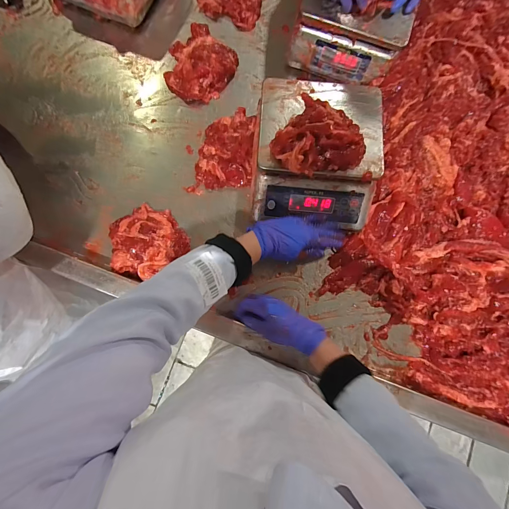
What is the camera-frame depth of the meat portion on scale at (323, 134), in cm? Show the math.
Opposite edges: (287, 122), (357, 166)
Actual size across the view ≈ 13.9 cm
Apparent size = √((357 - 287)² + (166 - 122)²) = 83 px
Focal length ≈ 280 px
Distance = focal length · actual size / apparent size = 280 · 13.9 / 83 = 46.9 cm
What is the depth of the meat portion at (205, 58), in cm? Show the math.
Opposite edges: (221, 42), (174, 94)
Actual size across the view ≈ 15.6 cm
Apparent size = √((221 - 174)² + (94 - 42)²) = 70 px
Distance = focal length · actual size / apparent size = 280 · 15.6 / 70 = 62.4 cm
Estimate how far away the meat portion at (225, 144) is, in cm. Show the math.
Opposite edges: (238, 107), (238, 188)
Actual size across the view ≈ 16.9 cm
Apparent size = 188 - 107 = 81 px
Distance = focal length · actual size / apparent size = 280 · 16.9 / 81 = 58.4 cm
